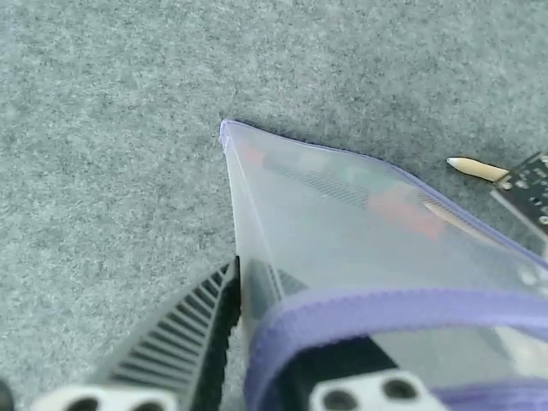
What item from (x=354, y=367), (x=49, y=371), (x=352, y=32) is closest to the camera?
(x=354, y=367)

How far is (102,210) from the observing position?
0.880 feet

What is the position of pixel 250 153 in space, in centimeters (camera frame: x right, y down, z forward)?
(-1.3, -3.2, 23.3)

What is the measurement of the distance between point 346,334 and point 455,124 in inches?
10.31

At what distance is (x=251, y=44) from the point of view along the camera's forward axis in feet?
0.94

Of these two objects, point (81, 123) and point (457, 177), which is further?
point (457, 177)

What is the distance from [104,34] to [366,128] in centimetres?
20.0

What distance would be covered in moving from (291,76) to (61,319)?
0.771 ft

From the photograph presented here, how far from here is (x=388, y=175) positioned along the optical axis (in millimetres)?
273

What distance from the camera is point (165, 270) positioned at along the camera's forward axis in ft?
0.89

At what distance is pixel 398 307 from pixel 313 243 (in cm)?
4.9

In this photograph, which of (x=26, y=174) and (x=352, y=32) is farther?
(x=352, y=32)

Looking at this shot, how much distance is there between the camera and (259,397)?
0.301ft

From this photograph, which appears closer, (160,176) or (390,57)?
(160,176)

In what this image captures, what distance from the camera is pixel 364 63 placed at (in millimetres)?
294

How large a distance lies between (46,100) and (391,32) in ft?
0.84

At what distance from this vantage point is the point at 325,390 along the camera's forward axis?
0.07 meters

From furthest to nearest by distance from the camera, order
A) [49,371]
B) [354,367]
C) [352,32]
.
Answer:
1. [352,32]
2. [49,371]
3. [354,367]

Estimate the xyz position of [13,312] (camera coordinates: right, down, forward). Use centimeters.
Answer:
(-17.4, 7.1, 25.9)

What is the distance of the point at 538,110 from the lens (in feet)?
1.01

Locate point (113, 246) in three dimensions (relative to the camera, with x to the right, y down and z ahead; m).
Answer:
(-0.110, 0.028, 0.268)

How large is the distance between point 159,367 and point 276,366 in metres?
0.03

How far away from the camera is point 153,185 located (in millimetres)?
273
